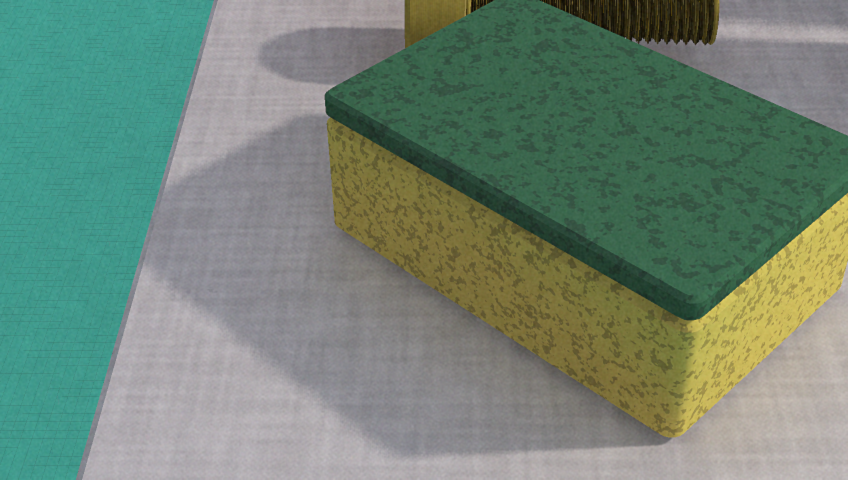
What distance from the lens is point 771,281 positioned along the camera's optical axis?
0.239m

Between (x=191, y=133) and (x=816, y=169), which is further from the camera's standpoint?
(x=191, y=133)

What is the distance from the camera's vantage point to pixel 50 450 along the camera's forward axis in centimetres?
132.6

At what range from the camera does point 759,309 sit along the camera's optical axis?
241 millimetres

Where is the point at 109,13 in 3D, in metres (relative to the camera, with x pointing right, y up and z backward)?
(-0.513, 0.369, -2.042)

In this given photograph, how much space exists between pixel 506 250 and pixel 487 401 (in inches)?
1.21

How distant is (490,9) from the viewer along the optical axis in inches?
11.68

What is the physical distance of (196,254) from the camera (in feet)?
0.946

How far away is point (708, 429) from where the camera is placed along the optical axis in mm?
245

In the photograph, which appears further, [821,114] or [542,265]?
[821,114]

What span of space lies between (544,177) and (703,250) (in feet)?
0.116

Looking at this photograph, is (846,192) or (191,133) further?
(191,133)

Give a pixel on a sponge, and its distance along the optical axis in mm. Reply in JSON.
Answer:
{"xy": [594, 202], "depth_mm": 239}

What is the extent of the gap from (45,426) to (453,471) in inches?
47.24

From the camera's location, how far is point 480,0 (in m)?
0.337

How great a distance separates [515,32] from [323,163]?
6.0 centimetres

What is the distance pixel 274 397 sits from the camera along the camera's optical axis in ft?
0.831

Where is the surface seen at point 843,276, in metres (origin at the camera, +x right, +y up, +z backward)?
(0.091, -0.008, -0.271)
